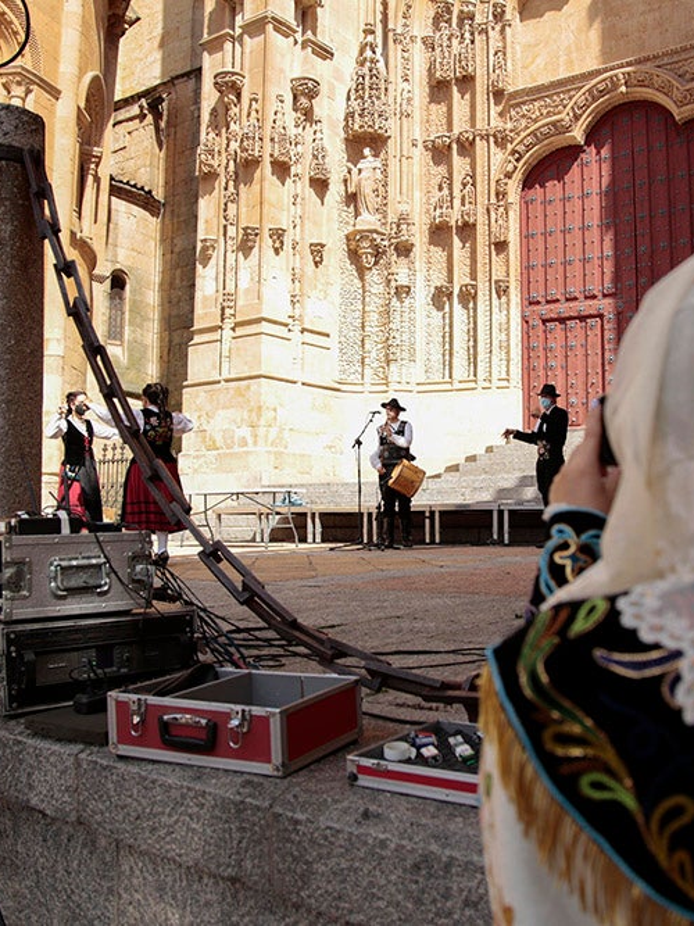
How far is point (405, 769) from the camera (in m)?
1.894
